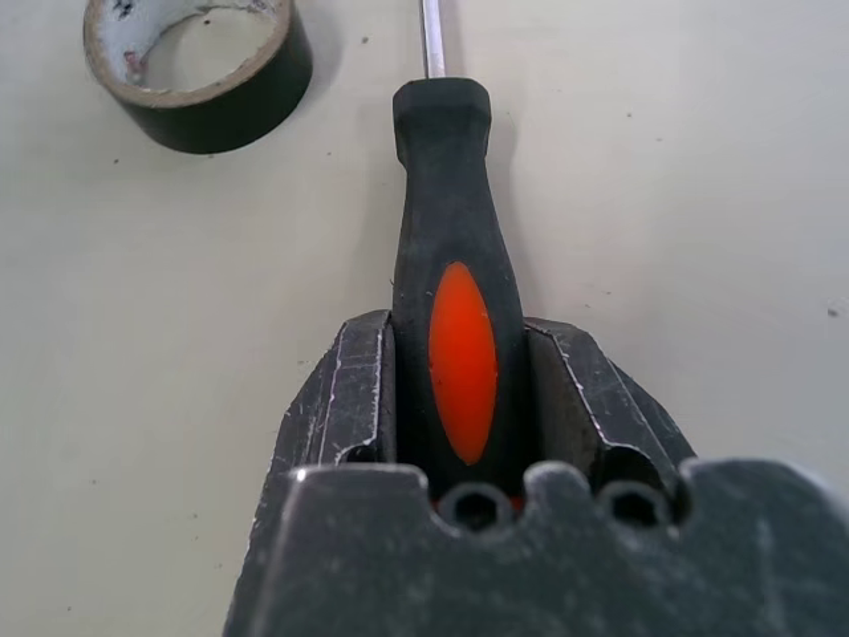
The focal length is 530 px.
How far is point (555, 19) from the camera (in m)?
0.132
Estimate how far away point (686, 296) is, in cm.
10.7
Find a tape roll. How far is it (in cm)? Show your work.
Location: (216, 118)
Endpoints: (97, 76), (309, 76)
Size in pixels = 309 - 97 = 212 px
Real size ≈ 4.6 cm
Depth = focal length · real size / size in pixels = 530 · 4.6 / 212 = 11.5 cm
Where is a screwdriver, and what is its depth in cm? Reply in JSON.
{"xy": [464, 421], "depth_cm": 8.0}
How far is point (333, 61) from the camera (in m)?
0.131
